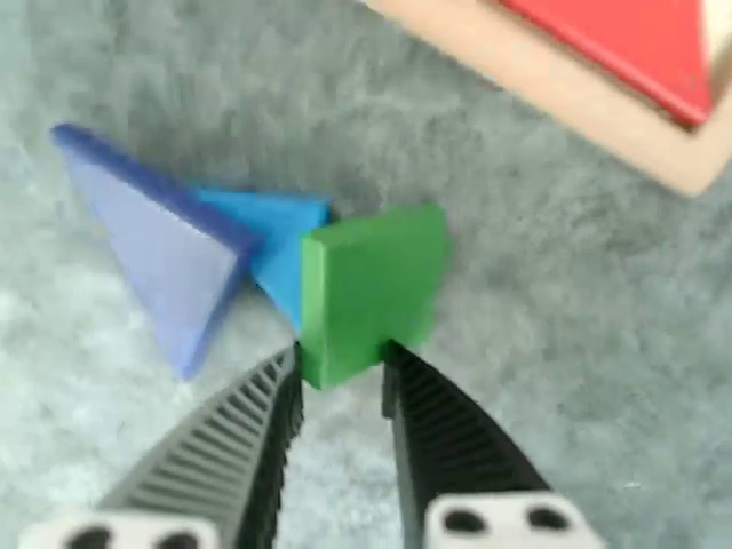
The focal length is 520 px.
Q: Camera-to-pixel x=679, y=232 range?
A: Around 12.6 cm.
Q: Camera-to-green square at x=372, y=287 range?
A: Around 11.4 cm.
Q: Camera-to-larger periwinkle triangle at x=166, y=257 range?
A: Around 11.8 cm.
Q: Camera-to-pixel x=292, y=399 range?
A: Around 10.9 cm.
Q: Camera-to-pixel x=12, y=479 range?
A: Around 16.1 cm.
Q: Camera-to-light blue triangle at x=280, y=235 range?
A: Around 12.2 cm.
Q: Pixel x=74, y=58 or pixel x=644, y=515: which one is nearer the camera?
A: Going with pixel x=74, y=58.
